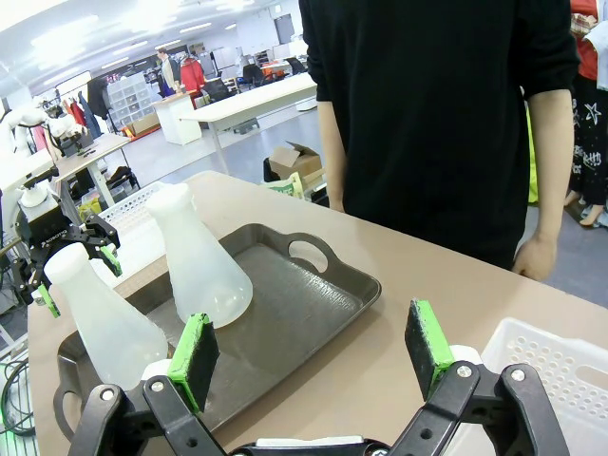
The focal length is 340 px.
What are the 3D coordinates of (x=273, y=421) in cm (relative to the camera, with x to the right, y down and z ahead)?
(-3.0, 17.6, 29.4)

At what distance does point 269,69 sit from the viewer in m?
5.752

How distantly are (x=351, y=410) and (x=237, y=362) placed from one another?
139mm

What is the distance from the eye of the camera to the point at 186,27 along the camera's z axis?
5.054 m

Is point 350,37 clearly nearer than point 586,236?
Yes

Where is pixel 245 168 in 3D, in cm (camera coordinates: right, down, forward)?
(-62.1, -70.1, 352.5)

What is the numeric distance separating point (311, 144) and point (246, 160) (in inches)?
28.98

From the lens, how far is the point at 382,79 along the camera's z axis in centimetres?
41.1

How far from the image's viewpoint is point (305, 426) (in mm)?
283

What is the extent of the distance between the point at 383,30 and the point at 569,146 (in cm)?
30.2

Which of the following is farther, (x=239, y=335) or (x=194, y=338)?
(x=239, y=335)

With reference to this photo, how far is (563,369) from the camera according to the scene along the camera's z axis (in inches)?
8.20

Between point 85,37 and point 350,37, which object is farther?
point 85,37

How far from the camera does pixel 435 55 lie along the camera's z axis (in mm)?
354

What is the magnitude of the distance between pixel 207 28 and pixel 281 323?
6386mm

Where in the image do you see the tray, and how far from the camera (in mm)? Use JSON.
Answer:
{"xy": [323, 304], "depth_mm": 406}

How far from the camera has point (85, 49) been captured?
4.271 meters

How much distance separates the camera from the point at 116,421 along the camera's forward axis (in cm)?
7.6
